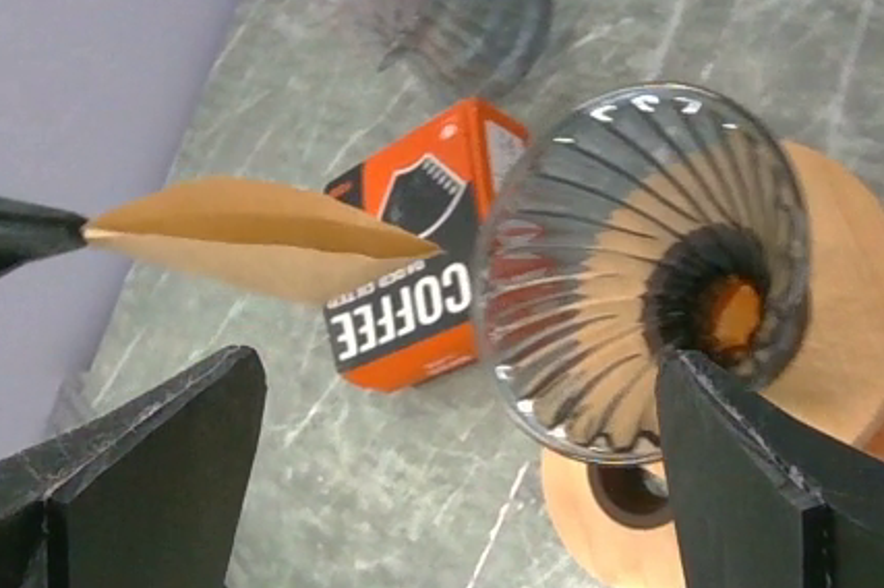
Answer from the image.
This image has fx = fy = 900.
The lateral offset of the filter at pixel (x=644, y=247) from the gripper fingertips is 5.7 centimeters right.
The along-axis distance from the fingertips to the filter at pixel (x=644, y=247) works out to 11.8 centimeters.
